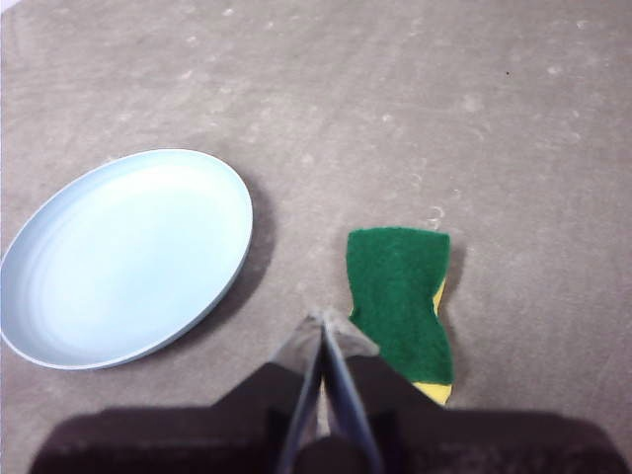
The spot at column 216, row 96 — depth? Depth: 48.2 cm.
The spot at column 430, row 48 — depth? Depth: 46.9 cm.
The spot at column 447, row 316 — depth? Depth: 28.6 cm.
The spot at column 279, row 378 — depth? Depth: 8.9 cm.
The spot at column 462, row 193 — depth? Depth: 34.5 cm.
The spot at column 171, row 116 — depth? Depth: 47.4 cm.
